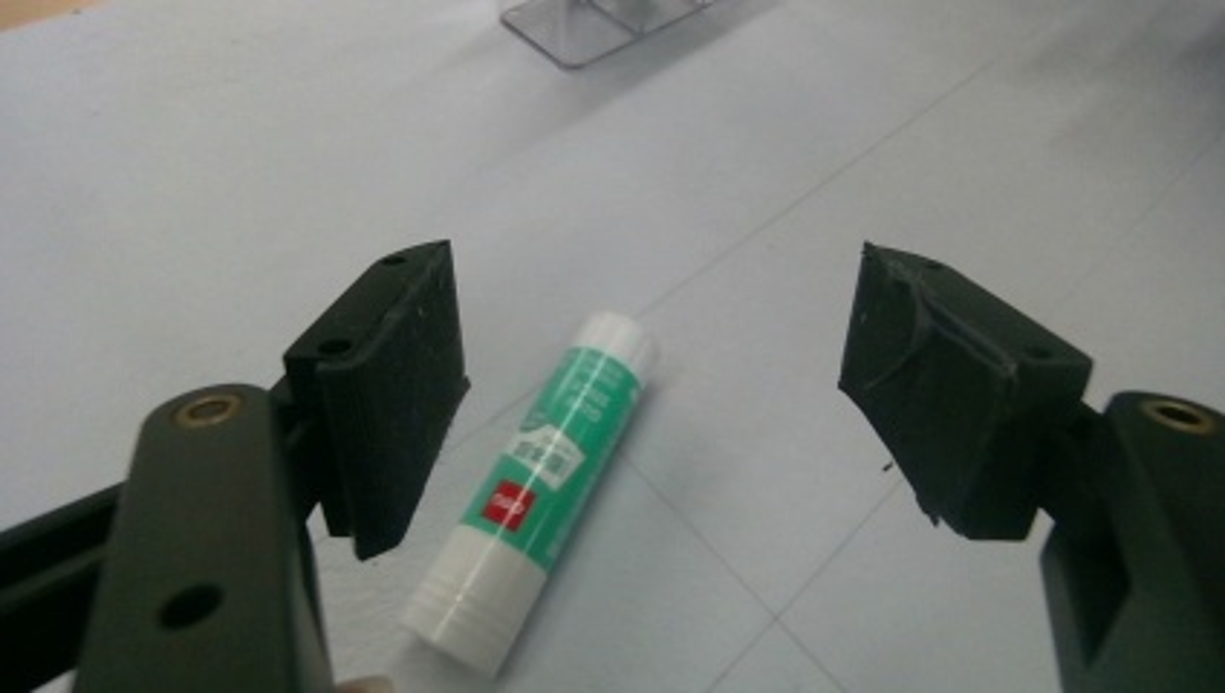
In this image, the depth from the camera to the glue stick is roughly 5.4 inches.
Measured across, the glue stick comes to 0.9 inches.
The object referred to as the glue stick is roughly 3.7 inches long.
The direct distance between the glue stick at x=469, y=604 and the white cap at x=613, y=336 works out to 3.0 inches.
